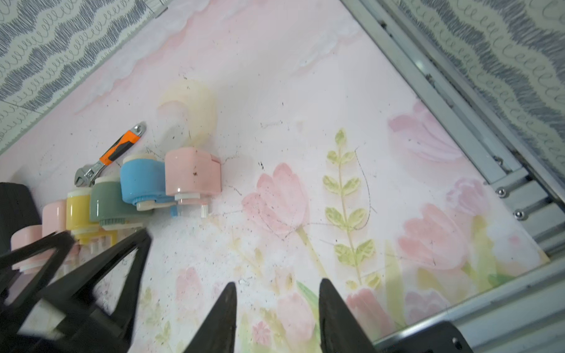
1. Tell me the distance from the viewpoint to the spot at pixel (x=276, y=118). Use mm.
357 mm.
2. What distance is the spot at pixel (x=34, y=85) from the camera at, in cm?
48.9 cm.
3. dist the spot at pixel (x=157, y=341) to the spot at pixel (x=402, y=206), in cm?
44.4 cm.
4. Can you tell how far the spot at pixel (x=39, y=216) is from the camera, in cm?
47.0 cm.
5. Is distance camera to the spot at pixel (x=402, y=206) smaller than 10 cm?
Nope.
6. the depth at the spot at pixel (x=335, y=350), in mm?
75 mm.
